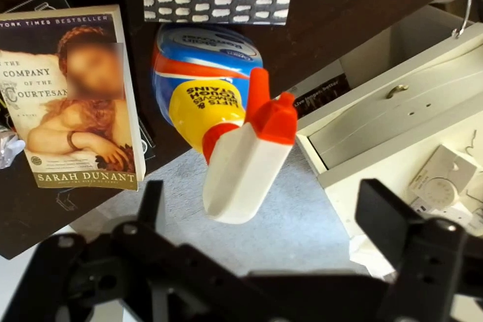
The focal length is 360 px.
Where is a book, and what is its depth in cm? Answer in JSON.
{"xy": [56, 52], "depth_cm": 35.0}
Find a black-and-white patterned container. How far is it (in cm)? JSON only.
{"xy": [176, 3], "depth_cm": 26.6}
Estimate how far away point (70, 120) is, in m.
0.391
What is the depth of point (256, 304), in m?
0.074
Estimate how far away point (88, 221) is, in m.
1.727
